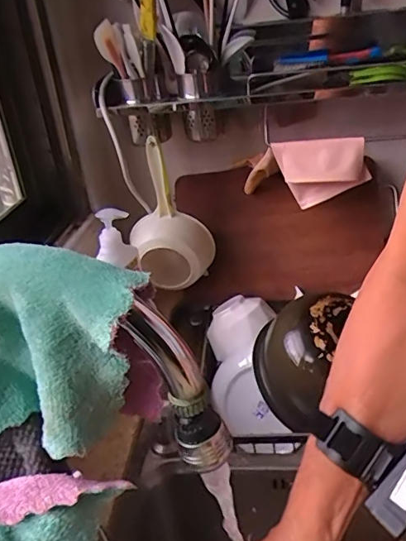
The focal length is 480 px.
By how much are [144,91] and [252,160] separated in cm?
21.6

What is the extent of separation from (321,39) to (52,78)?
0.663 metres

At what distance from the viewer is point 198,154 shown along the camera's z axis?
85.7 centimetres

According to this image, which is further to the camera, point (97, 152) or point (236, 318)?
point (97, 152)

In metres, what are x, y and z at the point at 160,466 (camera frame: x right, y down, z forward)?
(-0.053, 0.246, 0.649)

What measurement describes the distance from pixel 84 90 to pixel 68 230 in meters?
0.245

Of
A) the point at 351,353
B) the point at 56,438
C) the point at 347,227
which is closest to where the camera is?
the point at 56,438

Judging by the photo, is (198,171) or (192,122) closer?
(192,122)

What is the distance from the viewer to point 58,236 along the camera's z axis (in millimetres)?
759

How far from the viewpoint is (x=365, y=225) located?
82.8cm

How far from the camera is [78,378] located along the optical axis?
0.297m

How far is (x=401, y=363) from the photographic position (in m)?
0.380

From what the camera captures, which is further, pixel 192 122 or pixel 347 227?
pixel 347 227

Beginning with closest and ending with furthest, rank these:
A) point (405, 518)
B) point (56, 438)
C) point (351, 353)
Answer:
point (56, 438) → point (405, 518) → point (351, 353)

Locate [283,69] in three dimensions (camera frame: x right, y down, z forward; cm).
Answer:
(12.4, -31.1, 71.8)

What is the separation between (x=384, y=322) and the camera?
0.383 metres

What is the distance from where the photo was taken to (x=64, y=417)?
11.75 inches

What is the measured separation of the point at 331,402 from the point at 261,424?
12.93 inches

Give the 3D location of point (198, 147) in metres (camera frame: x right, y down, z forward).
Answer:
(-0.009, -0.219, 0.842)

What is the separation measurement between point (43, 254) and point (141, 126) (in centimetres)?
51.8

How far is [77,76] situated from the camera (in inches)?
30.74

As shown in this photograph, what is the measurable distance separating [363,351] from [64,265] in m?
0.245

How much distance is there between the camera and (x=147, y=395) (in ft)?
1.133
